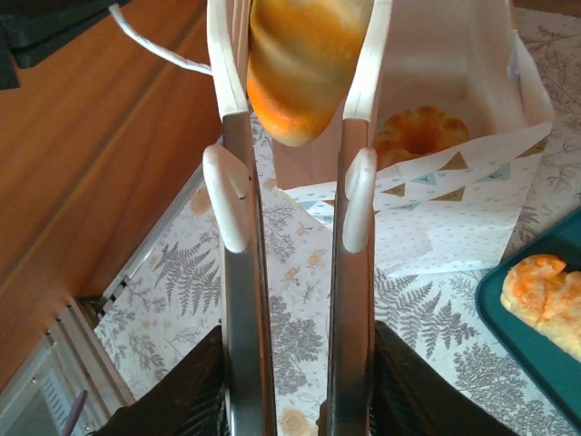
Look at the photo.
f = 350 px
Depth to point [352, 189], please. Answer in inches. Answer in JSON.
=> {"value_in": 3.2}
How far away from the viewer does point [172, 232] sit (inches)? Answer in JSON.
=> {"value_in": 21.8}
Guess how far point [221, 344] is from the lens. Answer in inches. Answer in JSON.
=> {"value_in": 3.1}
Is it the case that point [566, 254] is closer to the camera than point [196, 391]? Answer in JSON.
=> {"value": false}
